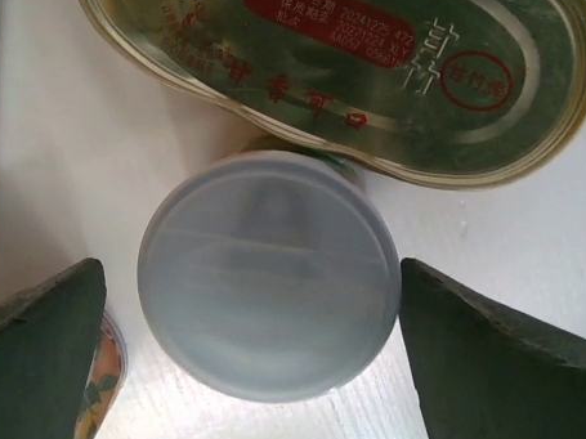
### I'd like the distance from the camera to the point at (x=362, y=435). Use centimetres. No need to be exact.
22 cm.

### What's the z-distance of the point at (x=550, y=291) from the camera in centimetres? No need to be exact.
20 cm.

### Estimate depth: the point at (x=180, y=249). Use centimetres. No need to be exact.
13 cm.

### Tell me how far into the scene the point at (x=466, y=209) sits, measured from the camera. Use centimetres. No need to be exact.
19 cm.

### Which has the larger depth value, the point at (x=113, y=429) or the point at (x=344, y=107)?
The point at (x=113, y=429).

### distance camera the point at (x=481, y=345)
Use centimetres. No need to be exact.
10 cm.

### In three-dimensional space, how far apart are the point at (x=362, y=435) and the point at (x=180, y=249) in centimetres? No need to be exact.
14 cm.

